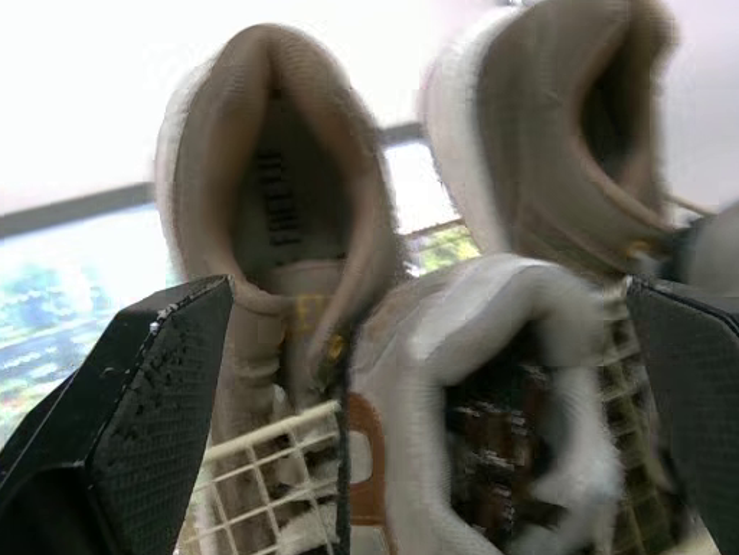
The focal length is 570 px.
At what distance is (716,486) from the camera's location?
78 mm

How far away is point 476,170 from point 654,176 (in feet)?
0.238

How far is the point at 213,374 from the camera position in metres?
0.097

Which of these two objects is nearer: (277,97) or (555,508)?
(555,508)

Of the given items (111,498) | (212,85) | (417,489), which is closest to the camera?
(111,498)

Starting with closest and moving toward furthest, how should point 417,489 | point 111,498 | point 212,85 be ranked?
point 111,498 → point 417,489 → point 212,85

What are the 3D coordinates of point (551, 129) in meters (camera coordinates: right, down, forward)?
(0.062, -0.051, 0.190)

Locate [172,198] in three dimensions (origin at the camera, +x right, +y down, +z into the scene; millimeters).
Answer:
(-57, -23, 166)

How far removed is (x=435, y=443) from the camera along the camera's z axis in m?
0.101

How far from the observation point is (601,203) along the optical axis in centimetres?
18.7

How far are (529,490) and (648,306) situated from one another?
0.127 ft

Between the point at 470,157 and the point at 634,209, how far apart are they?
6.1 centimetres

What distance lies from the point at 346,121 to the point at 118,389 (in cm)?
12.7

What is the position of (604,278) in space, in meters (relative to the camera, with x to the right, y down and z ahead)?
(0.080, 0.000, 0.193)

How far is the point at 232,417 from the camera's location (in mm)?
165

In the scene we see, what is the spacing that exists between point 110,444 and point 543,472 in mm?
73

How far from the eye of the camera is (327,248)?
181mm

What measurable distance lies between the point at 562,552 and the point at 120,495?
0.233 feet

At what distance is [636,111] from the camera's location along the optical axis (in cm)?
20.7

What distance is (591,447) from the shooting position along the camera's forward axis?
0.102 m

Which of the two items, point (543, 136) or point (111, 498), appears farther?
point (543, 136)

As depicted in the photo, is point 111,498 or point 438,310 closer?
point 111,498

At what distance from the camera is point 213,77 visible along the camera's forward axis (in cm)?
16.3
